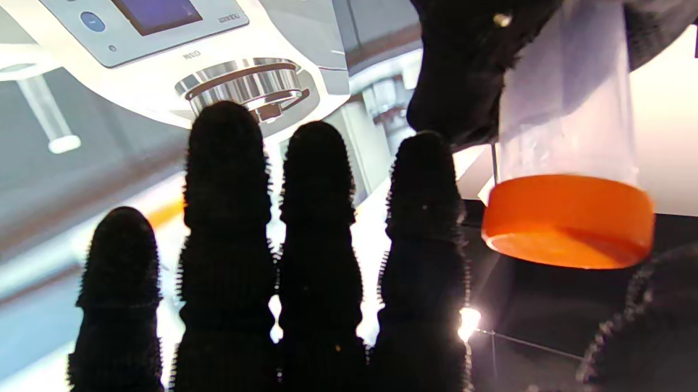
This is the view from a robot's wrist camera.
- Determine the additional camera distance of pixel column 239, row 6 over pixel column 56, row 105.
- 26.2 centimetres
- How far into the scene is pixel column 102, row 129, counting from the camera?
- 52.3 centimetres
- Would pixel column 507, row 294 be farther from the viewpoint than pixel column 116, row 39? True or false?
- true
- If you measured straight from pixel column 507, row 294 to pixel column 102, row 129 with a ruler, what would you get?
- 363.5 centimetres
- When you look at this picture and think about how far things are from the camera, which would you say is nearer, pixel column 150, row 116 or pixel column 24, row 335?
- pixel column 24, row 335
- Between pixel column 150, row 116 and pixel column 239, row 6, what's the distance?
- 30.1 centimetres
